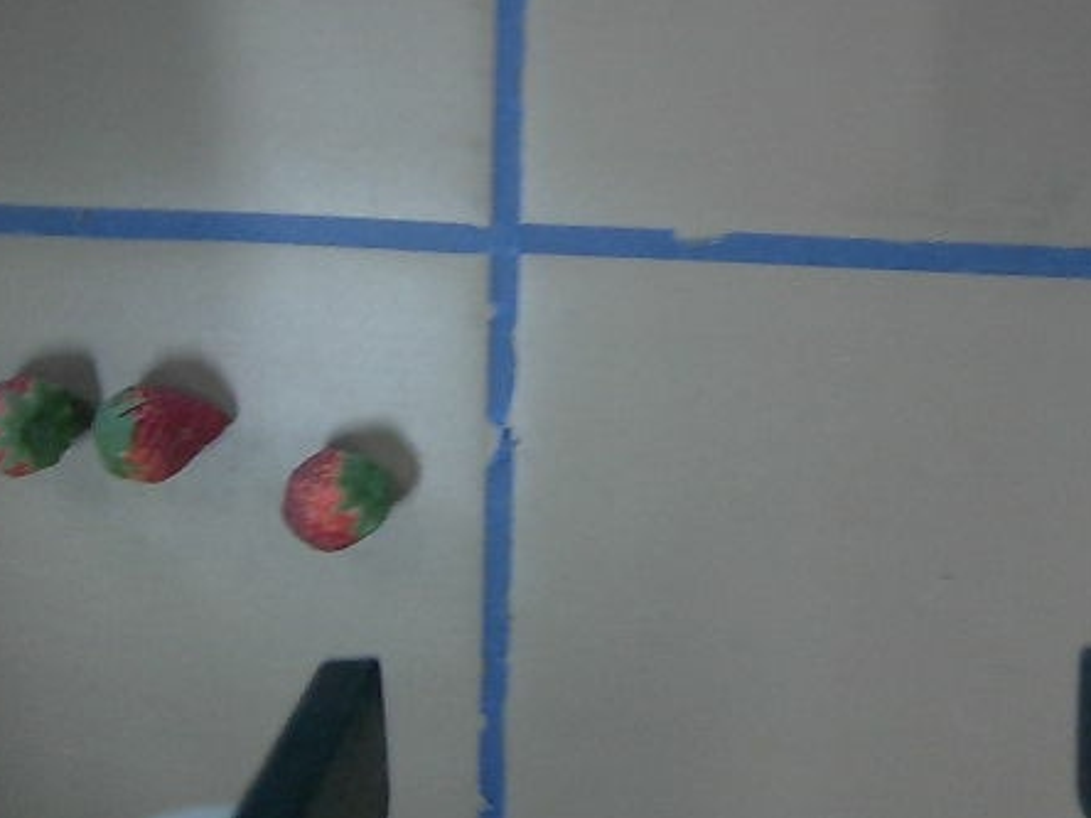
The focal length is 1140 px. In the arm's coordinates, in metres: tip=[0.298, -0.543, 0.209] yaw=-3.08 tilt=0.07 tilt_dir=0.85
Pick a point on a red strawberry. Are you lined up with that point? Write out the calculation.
Red strawberry: at (151, 431)
Going straight down, the gripper lands at: (714, 349)
Error right in the image ≈ -0.173 m
Error up in the image ≈ -0.018 m
Image right, in the arm's axes = (cos(yaw), sin(yaw)) = (cos(-3.08), sin(-3.08)) = (-0.998, -0.062)
Image up, in the arm's axes = (-sin(yaw), cos(yaw)) = (0.062, -0.998)
Move = error right · image right + error up · image up = -0.173 · (-0.998, -0.062) + (-0.018) · (0.062, -0.998) = (0.172, 0.029) m
Goal = tip + move = (0.298, -0.543) + (0.172, 0.029) = (0.470, -0.514) m
Length of the move = √(0.172² + 0.029²) = 0.174 m
Lined up (within 0.02 m)? 0.174 ≥ 0.02, so no
